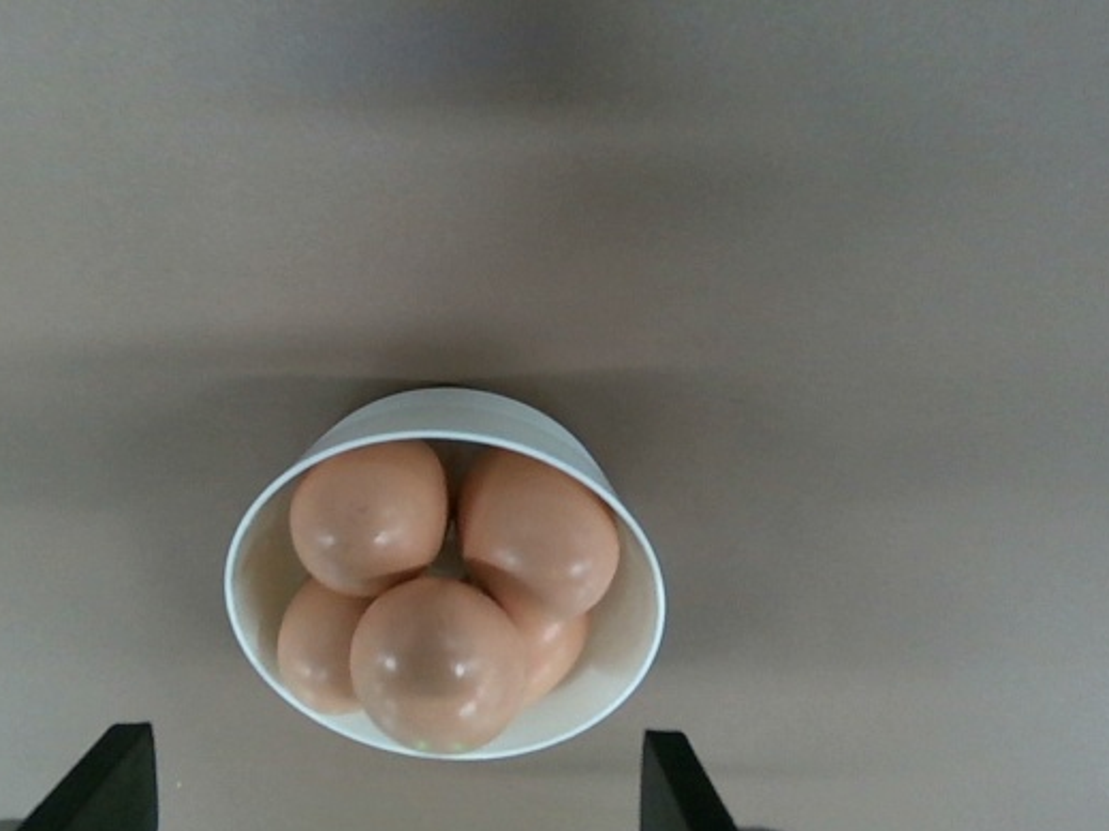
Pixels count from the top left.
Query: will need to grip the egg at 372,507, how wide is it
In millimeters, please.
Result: 41mm
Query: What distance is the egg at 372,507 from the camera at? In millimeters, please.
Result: 205mm
